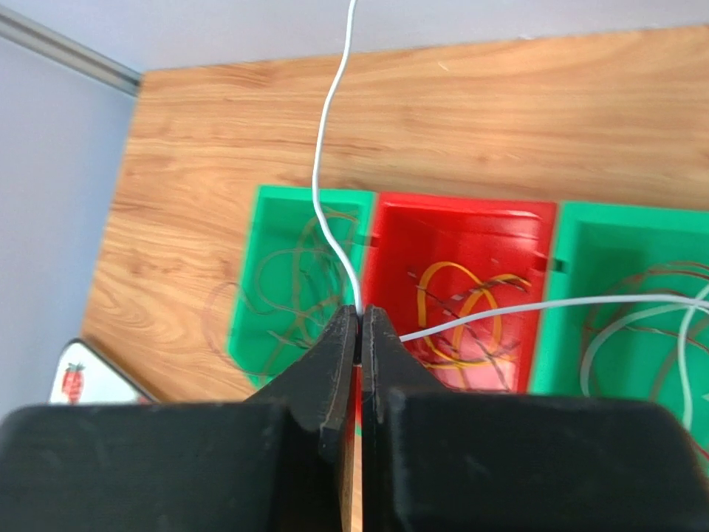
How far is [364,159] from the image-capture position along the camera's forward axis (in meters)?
0.44

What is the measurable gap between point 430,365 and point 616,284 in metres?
0.14

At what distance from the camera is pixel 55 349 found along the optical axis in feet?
2.42

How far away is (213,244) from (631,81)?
17.01 inches

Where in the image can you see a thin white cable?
[316, 188]

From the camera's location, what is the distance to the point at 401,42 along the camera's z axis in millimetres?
418

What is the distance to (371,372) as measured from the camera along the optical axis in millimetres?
92

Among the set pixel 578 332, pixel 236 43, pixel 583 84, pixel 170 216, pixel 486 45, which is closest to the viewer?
pixel 578 332

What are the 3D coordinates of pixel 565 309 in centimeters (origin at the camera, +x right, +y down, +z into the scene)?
(11.1, 2.3, 24.9)

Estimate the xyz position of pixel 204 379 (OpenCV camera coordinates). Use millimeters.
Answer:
(-164, 125, 524)

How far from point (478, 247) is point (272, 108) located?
0.961 ft

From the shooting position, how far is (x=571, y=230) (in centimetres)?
24.9

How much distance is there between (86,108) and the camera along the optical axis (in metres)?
0.70

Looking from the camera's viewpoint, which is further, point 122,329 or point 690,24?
point 122,329

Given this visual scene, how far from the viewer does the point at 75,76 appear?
679mm

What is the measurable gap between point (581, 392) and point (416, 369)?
26.0 cm

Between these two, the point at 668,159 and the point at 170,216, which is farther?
the point at 170,216

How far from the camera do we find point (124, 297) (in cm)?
64.4
